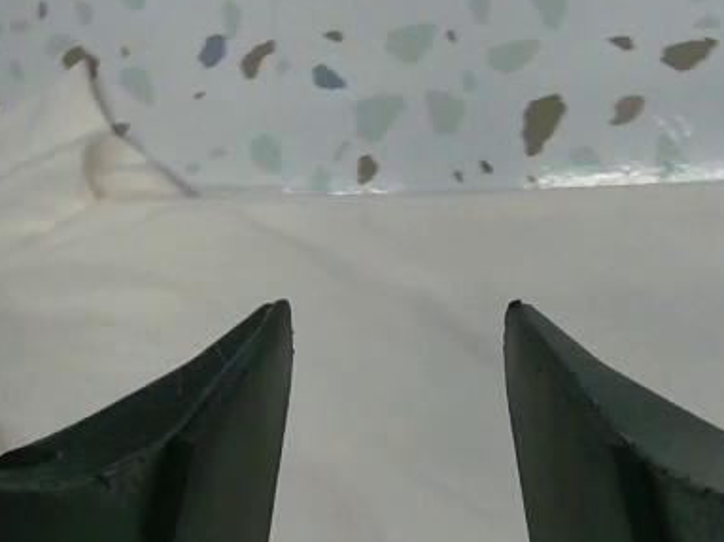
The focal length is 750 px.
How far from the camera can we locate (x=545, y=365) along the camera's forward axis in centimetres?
10.8

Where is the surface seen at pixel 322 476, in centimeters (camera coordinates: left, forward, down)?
(1.6, 32.2, 8.7)

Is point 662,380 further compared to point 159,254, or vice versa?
point 159,254

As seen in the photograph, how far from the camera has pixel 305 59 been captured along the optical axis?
12.37 inches

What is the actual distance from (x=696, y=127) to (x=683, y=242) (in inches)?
1.68

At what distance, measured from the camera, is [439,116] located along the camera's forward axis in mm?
296

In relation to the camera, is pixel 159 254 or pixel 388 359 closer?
pixel 388 359

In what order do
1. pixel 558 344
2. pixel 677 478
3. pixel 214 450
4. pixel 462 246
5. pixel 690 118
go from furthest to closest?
pixel 462 246
pixel 690 118
pixel 558 344
pixel 214 450
pixel 677 478

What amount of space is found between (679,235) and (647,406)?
0.199 m

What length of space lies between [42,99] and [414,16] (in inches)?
7.32

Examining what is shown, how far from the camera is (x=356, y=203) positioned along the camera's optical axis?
0.310 meters

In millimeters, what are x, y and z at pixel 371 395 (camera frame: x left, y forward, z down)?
(-4, 313, 51)

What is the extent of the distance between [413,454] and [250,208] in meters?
0.125

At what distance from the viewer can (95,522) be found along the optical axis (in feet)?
0.189

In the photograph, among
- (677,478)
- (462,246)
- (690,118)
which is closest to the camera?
(677,478)

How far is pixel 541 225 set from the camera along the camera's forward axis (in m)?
0.286

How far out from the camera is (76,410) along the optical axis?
1.190ft

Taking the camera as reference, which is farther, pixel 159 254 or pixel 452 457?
pixel 159 254

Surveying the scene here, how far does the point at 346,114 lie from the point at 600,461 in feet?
0.817

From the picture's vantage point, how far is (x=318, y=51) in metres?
0.312

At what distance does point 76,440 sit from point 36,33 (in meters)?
0.333

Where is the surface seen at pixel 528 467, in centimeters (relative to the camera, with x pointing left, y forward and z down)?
(-2.7, 12.1, 3.2)

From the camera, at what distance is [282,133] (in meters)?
0.320
